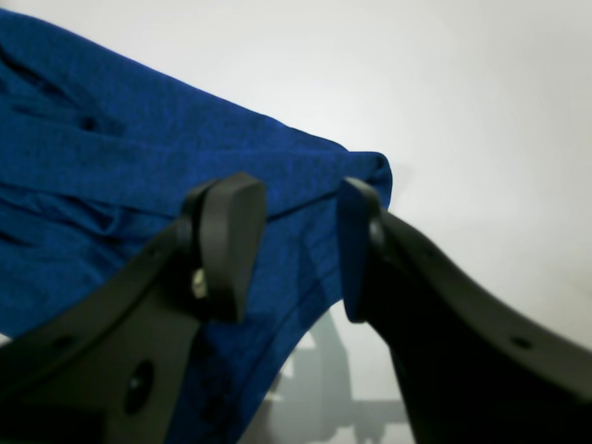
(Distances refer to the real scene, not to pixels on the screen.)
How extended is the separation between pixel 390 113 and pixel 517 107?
0.271 feet

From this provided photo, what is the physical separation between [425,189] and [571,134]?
4.10 inches

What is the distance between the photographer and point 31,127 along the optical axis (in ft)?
0.61

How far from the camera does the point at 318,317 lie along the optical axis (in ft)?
0.64

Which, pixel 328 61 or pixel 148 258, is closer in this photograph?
pixel 148 258

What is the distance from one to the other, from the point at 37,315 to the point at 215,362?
0.325 feet

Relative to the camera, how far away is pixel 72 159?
18.6 cm

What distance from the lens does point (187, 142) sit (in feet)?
0.65

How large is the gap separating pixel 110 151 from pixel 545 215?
261 millimetres

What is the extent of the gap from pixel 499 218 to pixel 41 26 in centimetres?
28.9

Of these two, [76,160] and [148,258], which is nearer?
[148,258]

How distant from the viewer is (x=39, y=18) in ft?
0.63

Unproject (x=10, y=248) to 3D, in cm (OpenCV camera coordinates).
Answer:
(-15.5, 1.4, 18.9)

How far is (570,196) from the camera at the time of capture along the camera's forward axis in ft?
0.68

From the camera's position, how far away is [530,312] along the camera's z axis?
0.666ft

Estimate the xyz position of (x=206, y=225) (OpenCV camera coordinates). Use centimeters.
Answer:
(-2.2, 0.1, 8.5)

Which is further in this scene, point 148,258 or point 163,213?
point 163,213

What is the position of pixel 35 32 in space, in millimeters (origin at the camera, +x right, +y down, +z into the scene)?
(-145, -106, 193)

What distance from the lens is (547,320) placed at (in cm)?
20.3

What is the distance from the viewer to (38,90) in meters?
0.20

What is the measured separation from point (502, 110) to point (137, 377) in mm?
234
